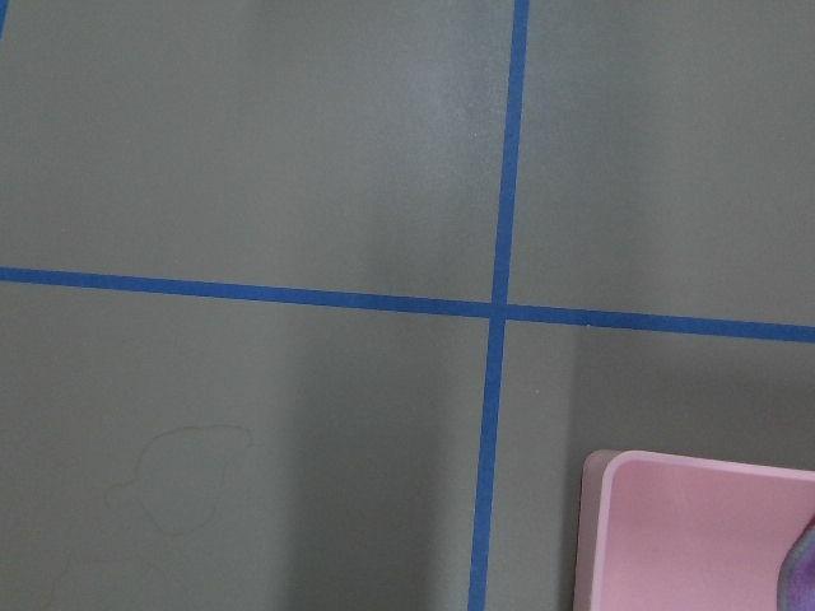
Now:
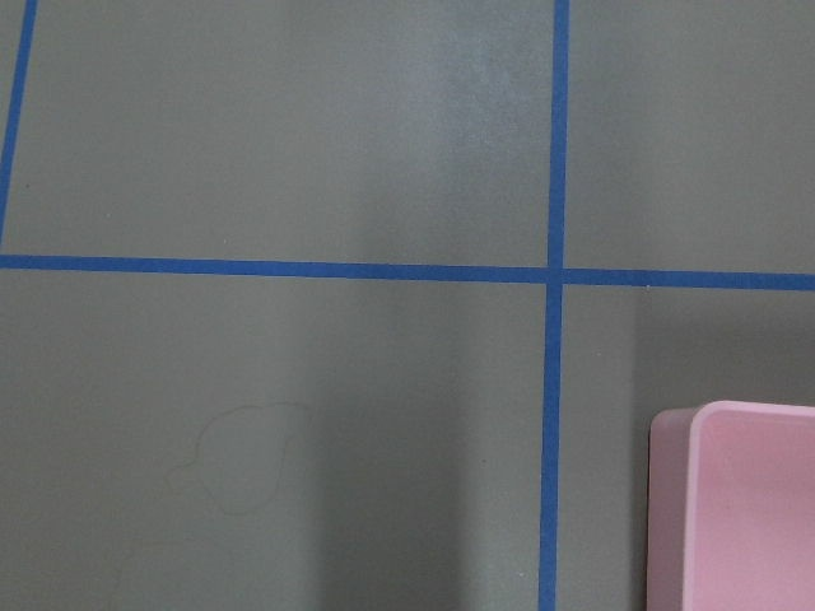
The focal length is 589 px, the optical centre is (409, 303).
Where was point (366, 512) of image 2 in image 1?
[301, 538]
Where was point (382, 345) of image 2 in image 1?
[326, 372]
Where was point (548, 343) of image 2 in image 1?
[488, 377]
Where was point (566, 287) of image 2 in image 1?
[508, 322]
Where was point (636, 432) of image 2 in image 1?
[569, 469]
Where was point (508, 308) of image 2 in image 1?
[451, 341]
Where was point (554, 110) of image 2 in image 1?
[506, 148]
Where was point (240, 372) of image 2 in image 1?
[183, 392]
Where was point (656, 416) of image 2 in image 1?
[587, 457]
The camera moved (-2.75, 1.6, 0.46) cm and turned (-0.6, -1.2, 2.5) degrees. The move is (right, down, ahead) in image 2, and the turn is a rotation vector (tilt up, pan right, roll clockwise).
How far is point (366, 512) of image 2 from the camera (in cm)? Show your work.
Same point in image 1: (301, 538)
Lens distortion: small
With the camera's turn undone = (301, 538) rotated by (0.6, 1.2, -2.5) degrees = (324, 534)
Disparity in x = 324 - 366 = -42 px
Pixels from centre = 324 - 409 = -85 px
Depth = (focal length · move right - pixels from centre · move ahead) / disparity = (589 · (-2.75) - (-85) · 0.46) / (-42) = (-1619.75 - (-39.1)) / (-42) = -1580.65 / (-42) = 37.6 cm
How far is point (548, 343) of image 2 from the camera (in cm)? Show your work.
Same point in image 1: (488, 377)
Lens distortion: small
With the camera's turn undone = (488, 377) rotated by (0.6, 1.2, -2.5) degrees = (504, 367)
Disparity in x = 504 - 548 = -44 px
Pixels from centre = 504 - 409 = 95 px
Depth = (focal length · move right - pixels from centre · move ahead) / disparity = (589 · (-2.75) - 95 · 0.46) / (-44) = (-1619.75 - 43.7) / (-44) = -1663.45 / (-44) = 37.8 cm
